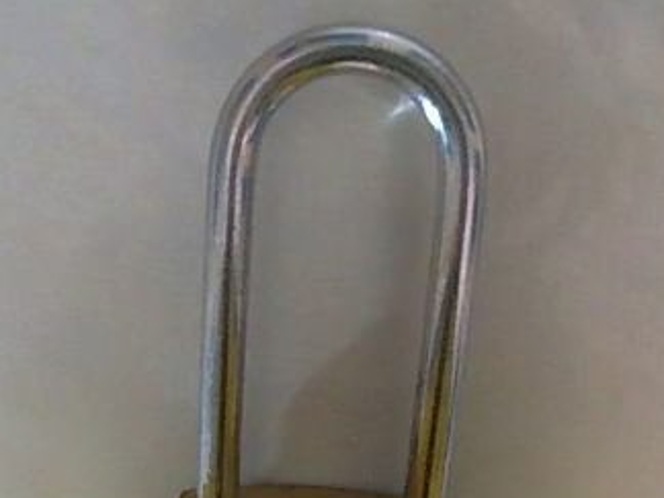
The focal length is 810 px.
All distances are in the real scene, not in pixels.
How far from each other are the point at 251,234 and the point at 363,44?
0.02 meters

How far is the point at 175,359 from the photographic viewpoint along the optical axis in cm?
8.2

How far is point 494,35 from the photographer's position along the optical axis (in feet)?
0.24

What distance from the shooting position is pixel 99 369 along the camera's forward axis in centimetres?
8.2

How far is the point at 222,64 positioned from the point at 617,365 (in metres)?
0.05

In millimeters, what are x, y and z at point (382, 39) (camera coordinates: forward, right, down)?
(72, 4, -18)

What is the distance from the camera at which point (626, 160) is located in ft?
0.25

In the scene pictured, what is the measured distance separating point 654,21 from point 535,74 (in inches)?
0.43

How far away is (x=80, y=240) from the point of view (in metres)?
0.08

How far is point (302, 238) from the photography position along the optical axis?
0.08 m

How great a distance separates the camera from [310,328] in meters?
0.08

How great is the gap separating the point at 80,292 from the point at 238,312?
0.054ft

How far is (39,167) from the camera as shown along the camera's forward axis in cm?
7.6

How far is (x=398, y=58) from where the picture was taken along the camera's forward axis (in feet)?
0.23

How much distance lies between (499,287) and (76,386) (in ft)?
0.15

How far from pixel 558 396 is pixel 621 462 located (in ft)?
0.04

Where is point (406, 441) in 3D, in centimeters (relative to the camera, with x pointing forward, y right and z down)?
(8.5, 0.8, 2.1)

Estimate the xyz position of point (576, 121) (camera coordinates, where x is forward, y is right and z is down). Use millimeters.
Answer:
(76, 22, -11)
